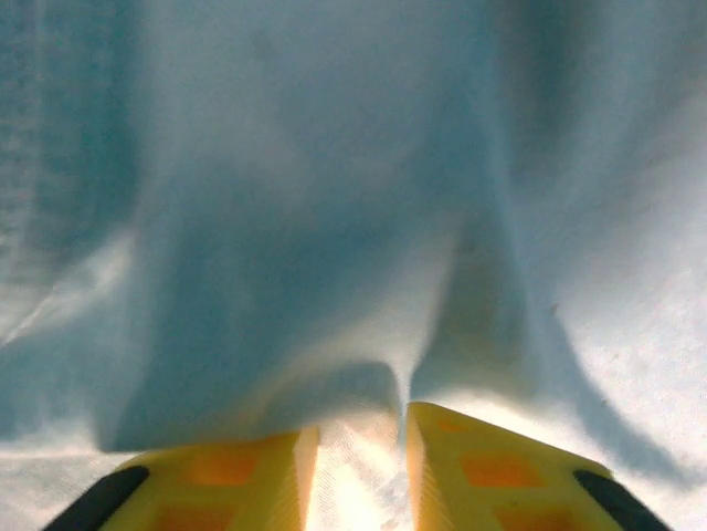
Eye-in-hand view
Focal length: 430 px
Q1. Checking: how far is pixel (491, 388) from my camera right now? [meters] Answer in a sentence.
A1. Along the camera's viewing axis, pixel (491, 388) is 0.106 metres out.

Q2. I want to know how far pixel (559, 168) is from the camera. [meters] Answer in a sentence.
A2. Looking through the camera, pixel (559, 168) is about 0.076 metres away.

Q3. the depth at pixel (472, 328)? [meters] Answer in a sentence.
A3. The depth at pixel (472, 328) is 0.095 metres.

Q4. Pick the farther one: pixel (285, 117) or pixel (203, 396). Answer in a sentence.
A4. Measured from the camera, the farther of pixel (285, 117) and pixel (203, 396) is pixel (203, 396).

